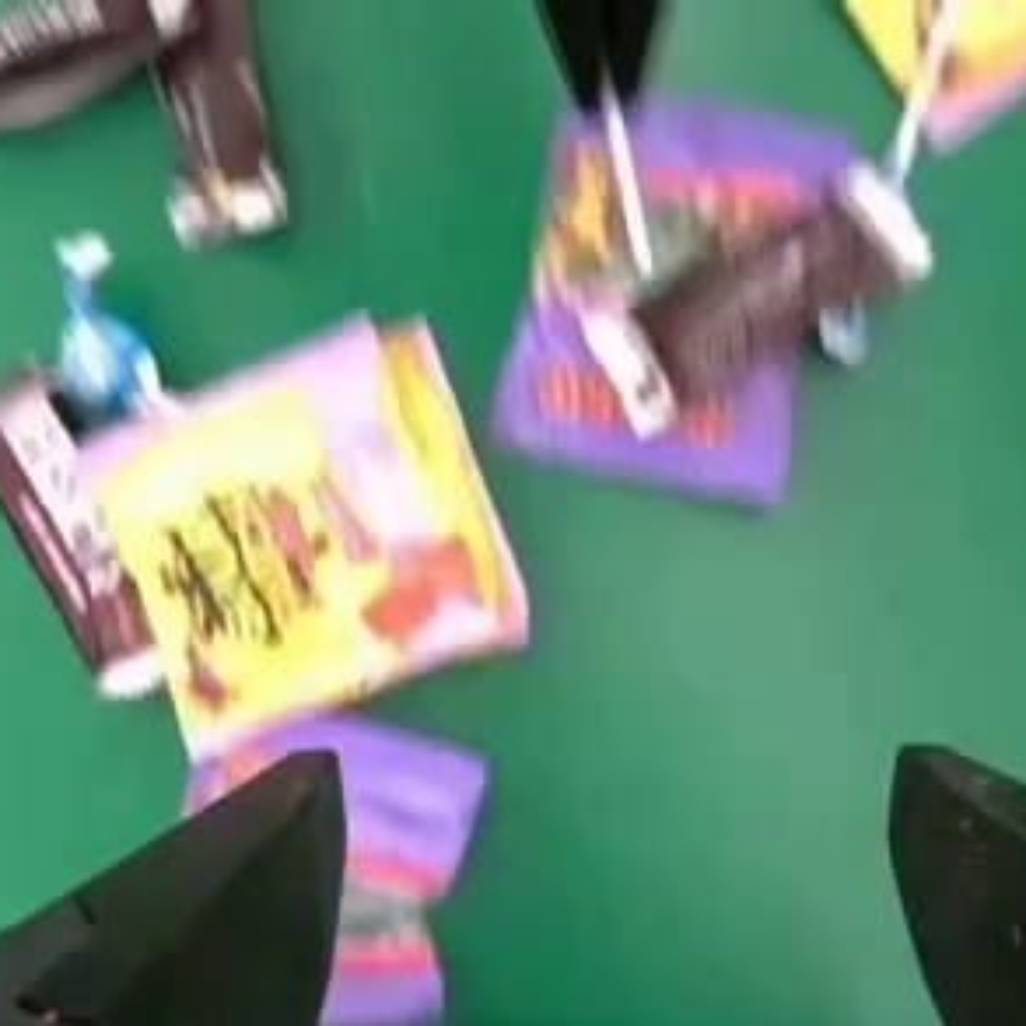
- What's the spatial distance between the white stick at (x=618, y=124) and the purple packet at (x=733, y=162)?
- 0.079 m
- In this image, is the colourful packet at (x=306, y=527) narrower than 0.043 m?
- no
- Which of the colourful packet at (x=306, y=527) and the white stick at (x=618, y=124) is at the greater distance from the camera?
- the colourful packet
